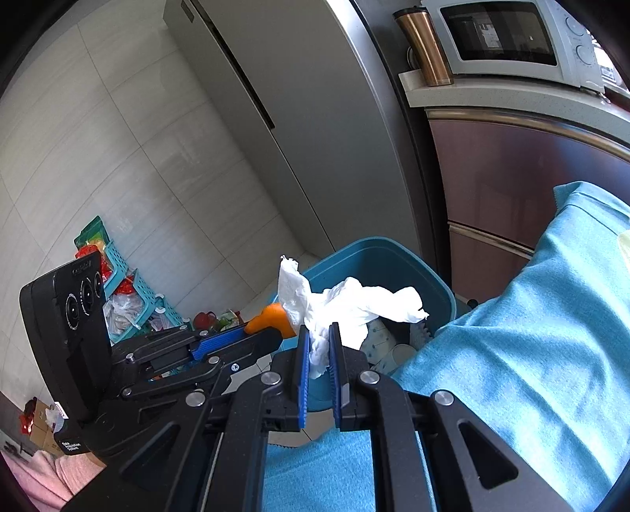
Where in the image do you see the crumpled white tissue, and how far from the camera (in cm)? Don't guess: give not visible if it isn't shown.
[351, 307], 13 cm

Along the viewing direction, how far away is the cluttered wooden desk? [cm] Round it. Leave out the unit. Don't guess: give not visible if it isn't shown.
not visible

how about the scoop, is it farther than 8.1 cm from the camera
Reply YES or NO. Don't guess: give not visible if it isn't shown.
not visible

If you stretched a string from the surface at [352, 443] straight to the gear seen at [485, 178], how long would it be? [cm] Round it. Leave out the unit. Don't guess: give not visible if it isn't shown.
not visible

